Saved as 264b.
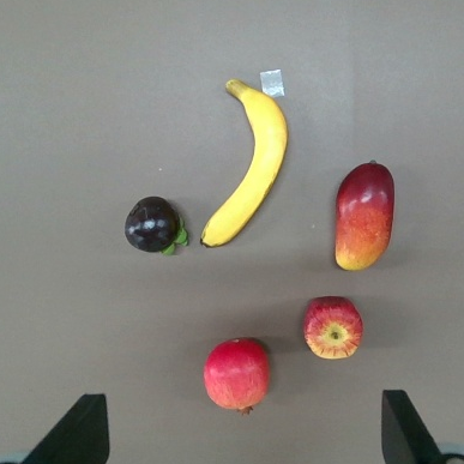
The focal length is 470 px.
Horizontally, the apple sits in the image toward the right.
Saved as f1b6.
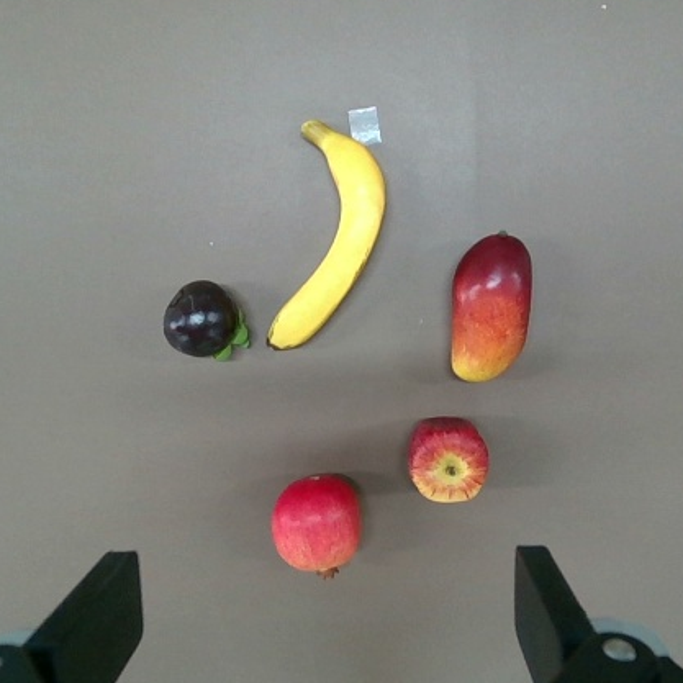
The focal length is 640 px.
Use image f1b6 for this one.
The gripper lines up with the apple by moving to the right.
